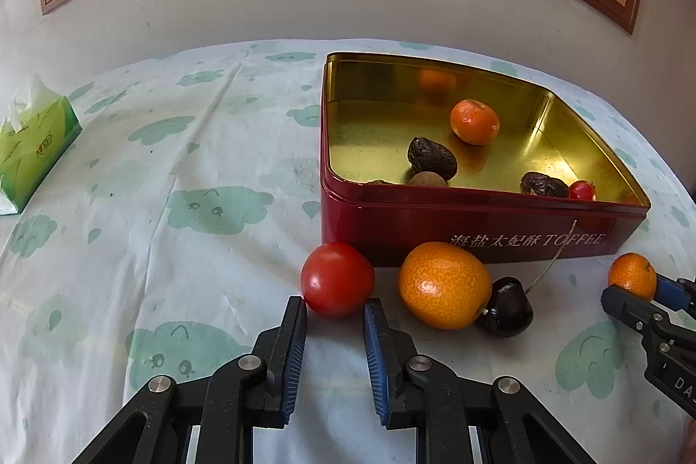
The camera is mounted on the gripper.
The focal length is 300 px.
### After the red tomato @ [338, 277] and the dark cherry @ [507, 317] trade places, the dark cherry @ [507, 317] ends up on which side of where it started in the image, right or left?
left

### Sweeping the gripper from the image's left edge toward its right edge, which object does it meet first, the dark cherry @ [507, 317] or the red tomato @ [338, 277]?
the red tomato

